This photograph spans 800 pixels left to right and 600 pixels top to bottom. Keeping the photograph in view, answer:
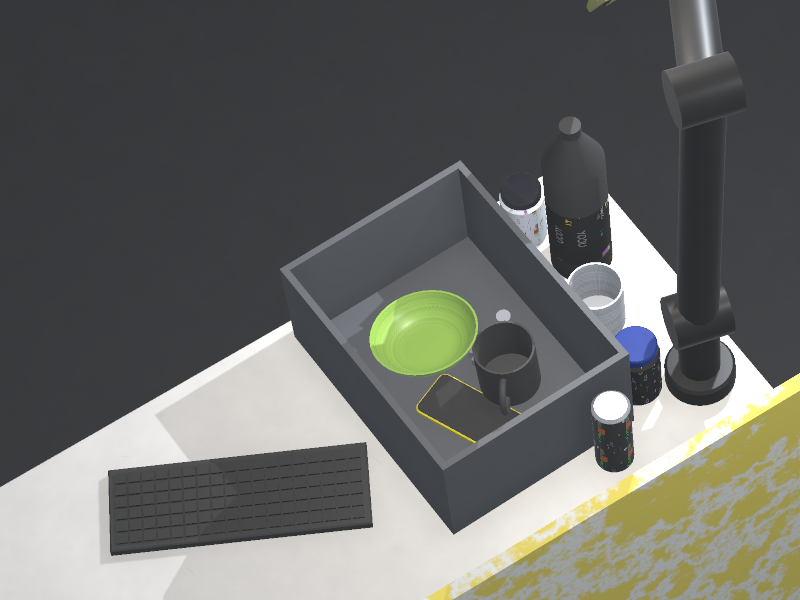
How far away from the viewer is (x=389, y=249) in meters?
4.827

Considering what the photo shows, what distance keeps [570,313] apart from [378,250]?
0.302m

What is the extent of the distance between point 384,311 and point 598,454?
361mm

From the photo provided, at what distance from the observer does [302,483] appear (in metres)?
4.706

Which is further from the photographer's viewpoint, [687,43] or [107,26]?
[107,26]

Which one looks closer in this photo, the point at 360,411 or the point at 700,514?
the point at 700,514

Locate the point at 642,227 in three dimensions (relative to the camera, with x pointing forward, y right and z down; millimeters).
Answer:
(5959, 419, -125)

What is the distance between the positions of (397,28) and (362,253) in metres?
1.519

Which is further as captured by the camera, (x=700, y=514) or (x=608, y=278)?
(x=608, y=278)

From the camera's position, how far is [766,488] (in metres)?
4.273

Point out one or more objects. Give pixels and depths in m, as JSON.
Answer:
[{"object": "keyboard", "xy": [239, 499], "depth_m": 4.705}, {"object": "phone", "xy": [462, 409], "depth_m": 4.754}]

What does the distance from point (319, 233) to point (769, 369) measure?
82.9 cm

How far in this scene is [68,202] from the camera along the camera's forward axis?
6.105 m

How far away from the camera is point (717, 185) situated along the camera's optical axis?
4.277m

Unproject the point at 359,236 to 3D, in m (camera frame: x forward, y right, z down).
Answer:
(4.760, -0.056, -0.088)

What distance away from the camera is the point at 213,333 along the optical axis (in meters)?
5.922

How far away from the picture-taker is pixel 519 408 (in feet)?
15.604

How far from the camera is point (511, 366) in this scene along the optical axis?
477.3 centimetres
